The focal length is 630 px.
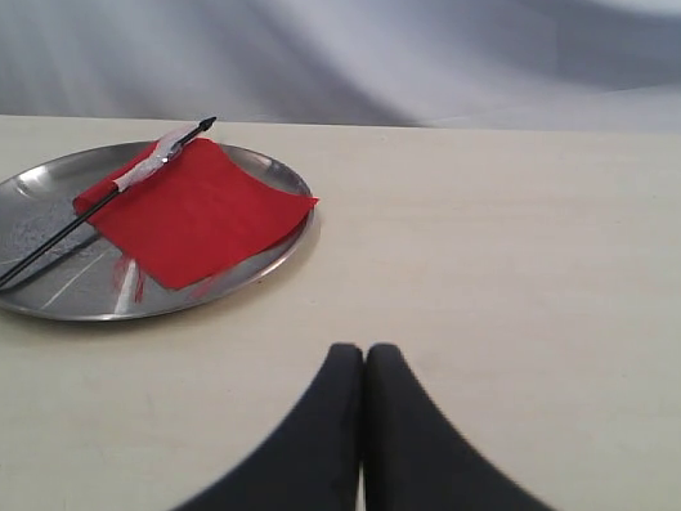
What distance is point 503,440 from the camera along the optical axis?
333 millimetres

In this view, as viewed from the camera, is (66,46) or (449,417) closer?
(449,417)

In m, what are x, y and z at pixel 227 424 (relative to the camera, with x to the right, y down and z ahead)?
(-0.060, 0.089, 0.340)

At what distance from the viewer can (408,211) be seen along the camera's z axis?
533mm

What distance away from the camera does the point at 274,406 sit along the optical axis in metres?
0.350

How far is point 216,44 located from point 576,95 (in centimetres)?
61.8

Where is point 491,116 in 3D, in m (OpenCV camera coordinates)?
(0.271, -0.250, 1.129)

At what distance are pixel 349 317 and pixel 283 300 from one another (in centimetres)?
4.7

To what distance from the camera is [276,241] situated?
18.95 inches

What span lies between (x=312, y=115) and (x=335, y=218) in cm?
65.8

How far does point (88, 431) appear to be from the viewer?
335 mm

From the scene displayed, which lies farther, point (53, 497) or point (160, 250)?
point (160, 250)

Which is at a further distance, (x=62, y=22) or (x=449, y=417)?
(x=62, y=22)

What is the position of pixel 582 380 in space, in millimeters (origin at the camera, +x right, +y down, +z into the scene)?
(140, 72, 371)

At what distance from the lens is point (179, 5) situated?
103.1 cm

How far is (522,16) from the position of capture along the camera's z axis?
1027 mm

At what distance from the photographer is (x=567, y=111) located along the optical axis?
109.6 cm

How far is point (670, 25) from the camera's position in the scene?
0.970 metres

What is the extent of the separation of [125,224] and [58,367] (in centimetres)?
15.2

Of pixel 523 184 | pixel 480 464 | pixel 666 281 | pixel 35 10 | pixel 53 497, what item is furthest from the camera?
pixel 35 10

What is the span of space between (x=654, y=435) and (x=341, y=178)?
13.34 inches

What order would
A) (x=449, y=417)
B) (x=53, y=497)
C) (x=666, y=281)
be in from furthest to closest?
1. (x=666, y=281)
2. (x=449, y=417)
3. (x=53, y=497)

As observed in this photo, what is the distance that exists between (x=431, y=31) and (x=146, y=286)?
794mm
